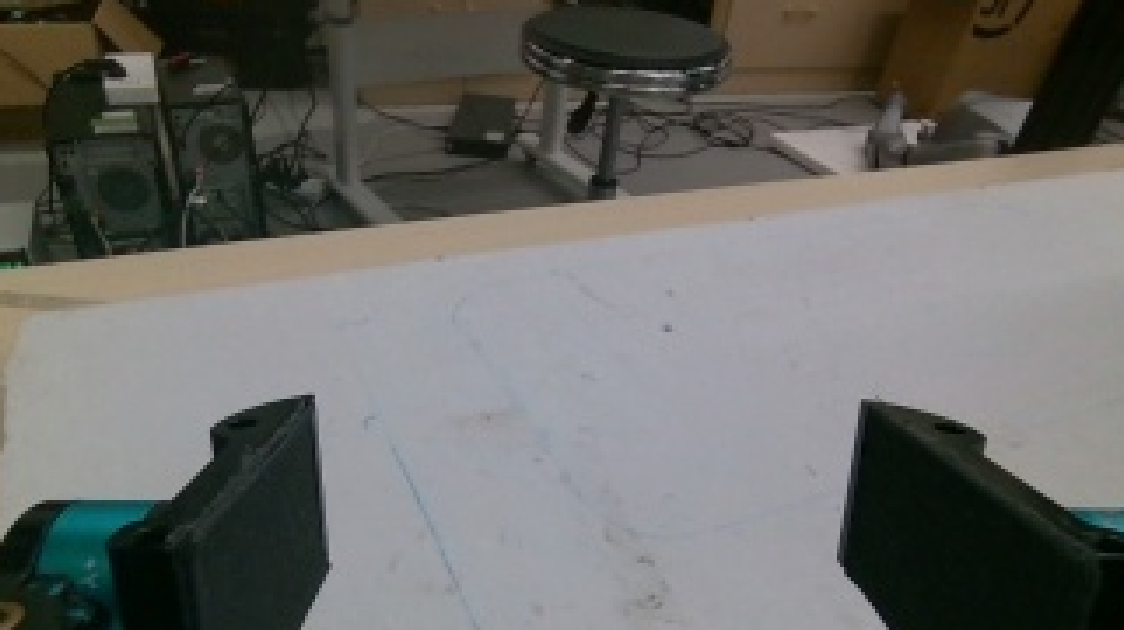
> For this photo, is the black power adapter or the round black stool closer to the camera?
the round black stool
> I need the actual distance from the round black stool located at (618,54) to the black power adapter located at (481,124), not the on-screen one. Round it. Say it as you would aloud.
one hundred forty centimetres
